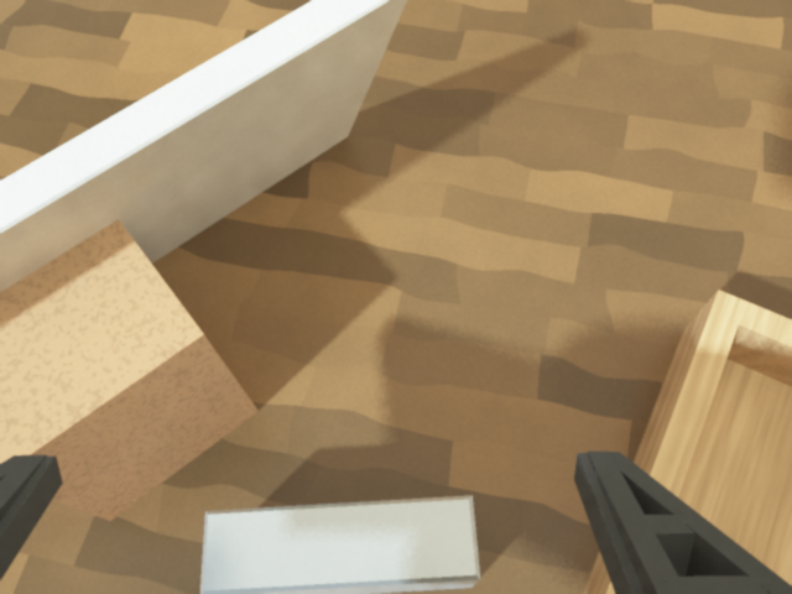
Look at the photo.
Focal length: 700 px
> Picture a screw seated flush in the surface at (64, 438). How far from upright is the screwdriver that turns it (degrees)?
~89 deg
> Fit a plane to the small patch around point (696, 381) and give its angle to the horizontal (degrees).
~0 deg
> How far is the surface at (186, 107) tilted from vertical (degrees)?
~67 deg
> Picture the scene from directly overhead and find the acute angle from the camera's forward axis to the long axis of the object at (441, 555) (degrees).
~90 deg
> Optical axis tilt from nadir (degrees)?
~26 deg
